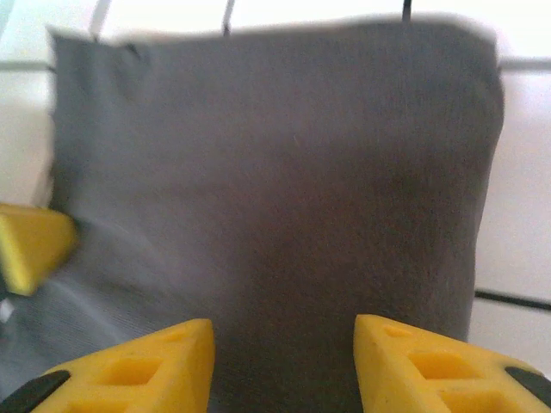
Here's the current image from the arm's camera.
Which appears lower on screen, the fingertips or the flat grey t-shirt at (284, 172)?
the fingertips
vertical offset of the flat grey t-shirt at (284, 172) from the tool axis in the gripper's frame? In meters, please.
up 0.025 m
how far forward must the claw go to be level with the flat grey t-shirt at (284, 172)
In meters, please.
0.060 m
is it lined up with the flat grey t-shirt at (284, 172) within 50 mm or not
yes
